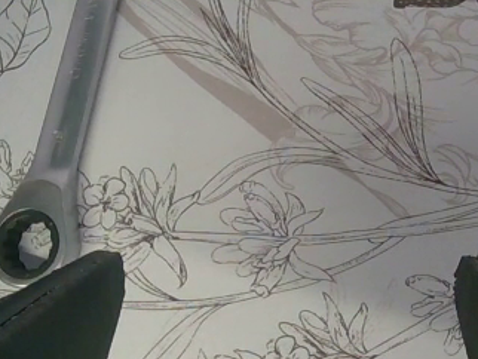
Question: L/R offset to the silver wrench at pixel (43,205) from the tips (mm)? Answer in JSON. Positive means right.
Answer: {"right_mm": -97}

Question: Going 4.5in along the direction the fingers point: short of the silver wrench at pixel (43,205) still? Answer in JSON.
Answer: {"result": false}

